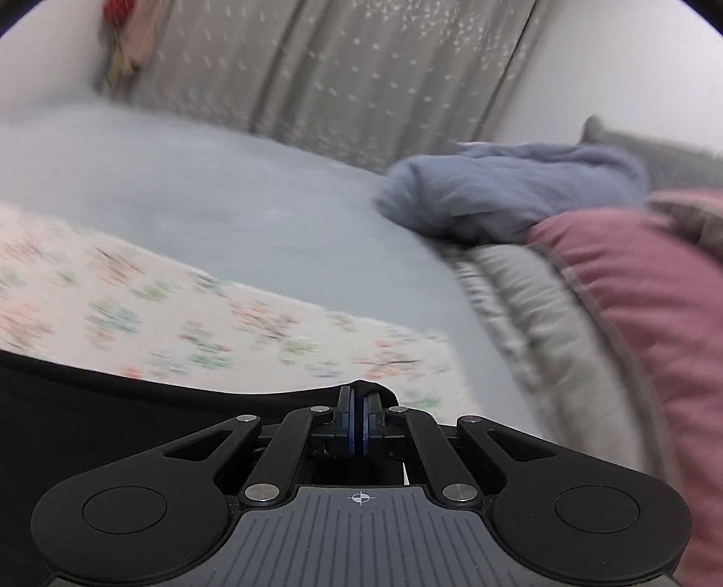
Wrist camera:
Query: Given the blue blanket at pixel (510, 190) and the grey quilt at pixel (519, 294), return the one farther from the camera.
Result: the blue blanket
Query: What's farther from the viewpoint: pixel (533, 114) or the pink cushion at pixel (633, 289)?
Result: pixel (533, 114)
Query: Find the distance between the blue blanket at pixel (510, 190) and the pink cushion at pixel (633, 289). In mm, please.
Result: 312mm
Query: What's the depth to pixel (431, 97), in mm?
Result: 1558mm
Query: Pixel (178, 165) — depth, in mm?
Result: 506mm
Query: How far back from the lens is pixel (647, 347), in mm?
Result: 195mm
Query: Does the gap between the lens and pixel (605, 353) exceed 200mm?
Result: yes
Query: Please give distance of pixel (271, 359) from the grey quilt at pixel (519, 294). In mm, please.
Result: 306mm
